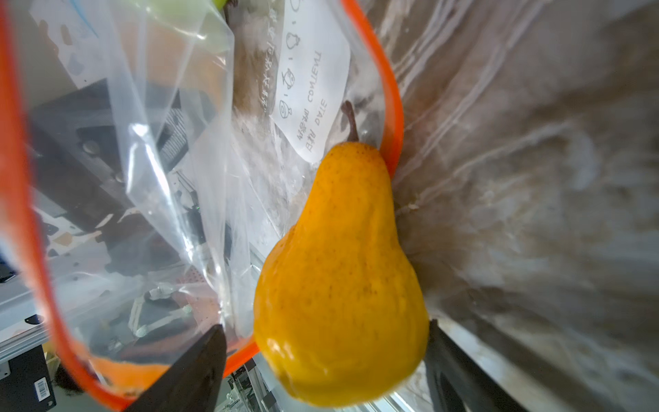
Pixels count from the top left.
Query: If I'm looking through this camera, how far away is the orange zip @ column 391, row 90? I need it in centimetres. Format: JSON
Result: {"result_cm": 8.8}
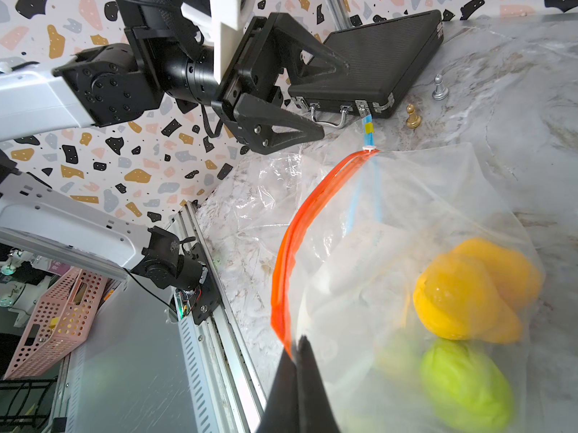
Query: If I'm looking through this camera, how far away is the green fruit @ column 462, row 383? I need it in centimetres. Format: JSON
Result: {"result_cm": 19.2}
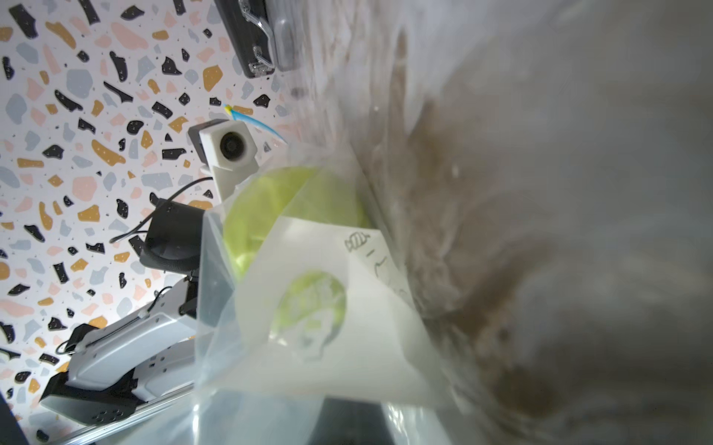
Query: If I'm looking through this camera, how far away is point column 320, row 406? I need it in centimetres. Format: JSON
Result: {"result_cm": 7.8}
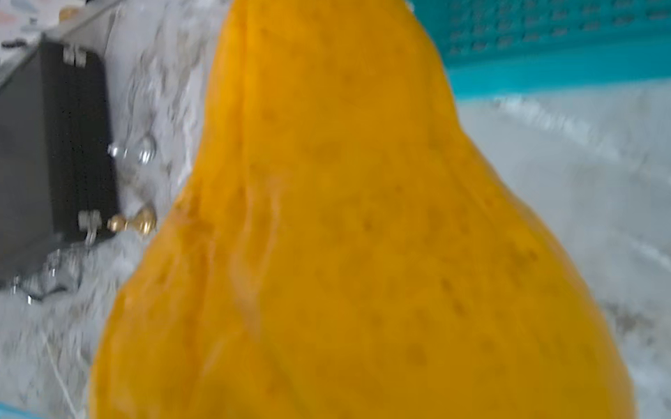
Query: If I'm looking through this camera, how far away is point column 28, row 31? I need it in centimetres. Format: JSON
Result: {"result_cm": 65.2}
